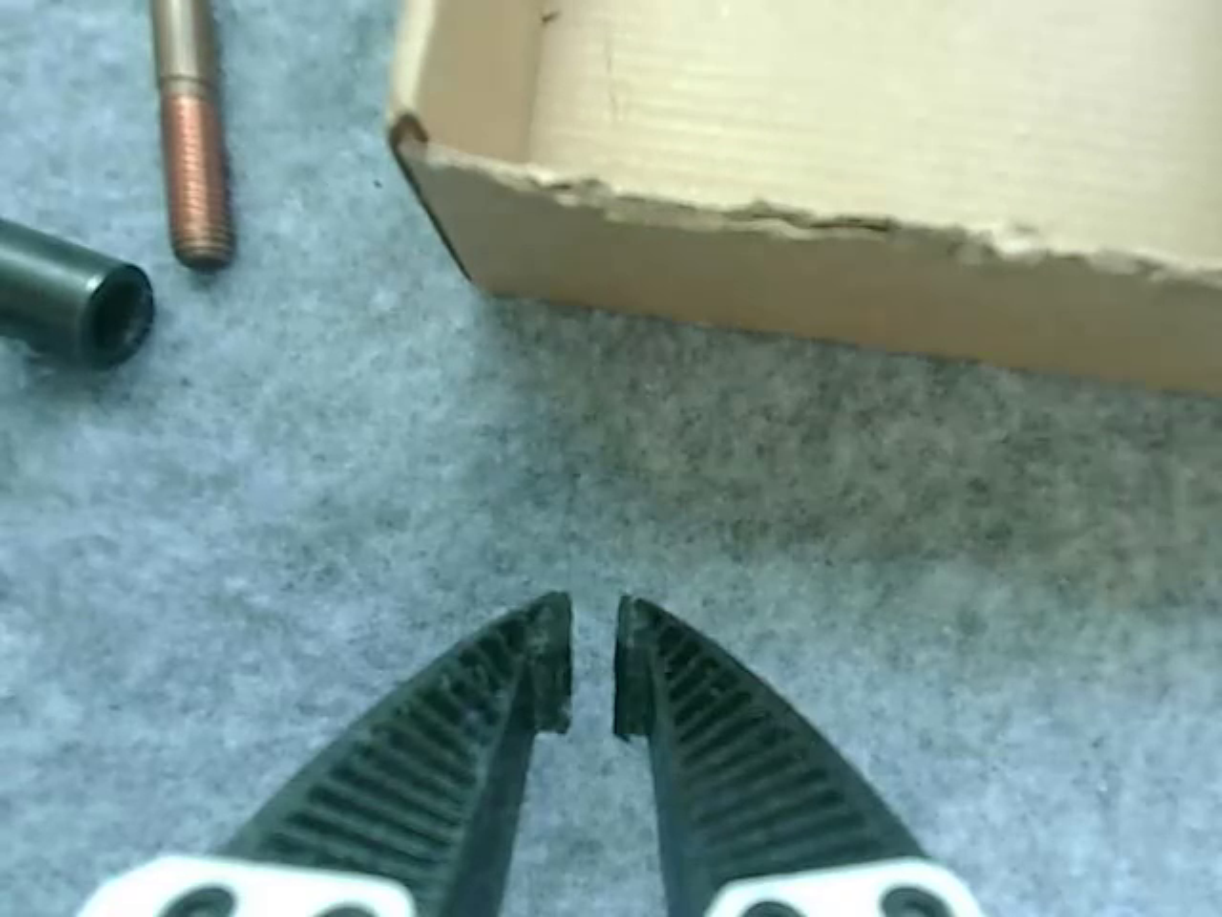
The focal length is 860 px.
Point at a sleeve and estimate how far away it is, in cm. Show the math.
Location: (67, 291)
Opposite edges: (46, 356), (85, 248)
Span in pixels = √((85 - 46)² + (356 - 248)²) = 115 px
Physical span ≈ 1.8 cm
Depth = focal length × physical span / span in pixels = 860 × 1.8 / 115 = 13.5 cm
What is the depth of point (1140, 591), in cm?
14.0
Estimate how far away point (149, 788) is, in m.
0.133
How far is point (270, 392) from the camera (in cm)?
14.4
